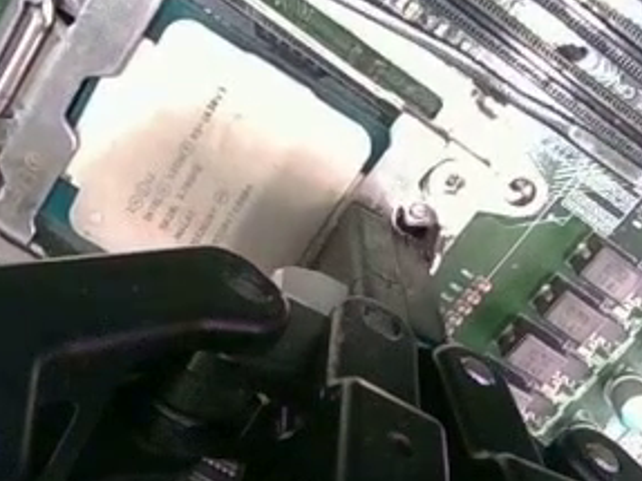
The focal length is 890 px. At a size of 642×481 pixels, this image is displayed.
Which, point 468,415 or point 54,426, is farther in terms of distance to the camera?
point 468,415

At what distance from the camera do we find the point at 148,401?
0.349ft

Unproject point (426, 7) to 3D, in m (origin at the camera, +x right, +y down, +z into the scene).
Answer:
(0.017, -0.038, 0.148)

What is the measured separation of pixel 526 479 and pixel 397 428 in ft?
0.054

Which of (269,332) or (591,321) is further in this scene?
(591,321)

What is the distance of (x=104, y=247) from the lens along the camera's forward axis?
0.516 feet

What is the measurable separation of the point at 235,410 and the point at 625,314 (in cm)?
9.0

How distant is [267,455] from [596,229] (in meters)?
0.083

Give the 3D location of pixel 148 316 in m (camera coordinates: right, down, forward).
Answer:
(-0.019, 0.009, 0.098)

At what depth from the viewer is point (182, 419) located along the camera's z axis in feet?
0.351

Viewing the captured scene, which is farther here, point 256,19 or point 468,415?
point 256,19

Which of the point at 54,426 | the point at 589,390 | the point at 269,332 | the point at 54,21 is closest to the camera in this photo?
the point at 54,426

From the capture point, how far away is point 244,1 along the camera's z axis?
0.477ft

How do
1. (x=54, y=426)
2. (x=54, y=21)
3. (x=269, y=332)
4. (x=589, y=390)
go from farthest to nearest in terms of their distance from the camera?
(x=589, y=390), (x=54, y=21), (x=269, y=332), (x=54, y=426)

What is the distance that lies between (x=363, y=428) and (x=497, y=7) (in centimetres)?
8.3

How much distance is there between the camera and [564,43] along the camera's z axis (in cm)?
15.0

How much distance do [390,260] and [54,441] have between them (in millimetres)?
72

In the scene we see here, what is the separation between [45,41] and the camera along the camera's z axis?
146 millimetres

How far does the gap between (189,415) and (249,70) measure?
63 mm

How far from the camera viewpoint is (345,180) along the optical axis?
0.154 m

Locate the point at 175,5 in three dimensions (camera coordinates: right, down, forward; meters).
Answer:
(-0.023, -0.037, 0.144)

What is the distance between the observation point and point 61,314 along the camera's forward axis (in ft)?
0.298

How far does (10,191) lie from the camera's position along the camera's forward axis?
0.155 metres
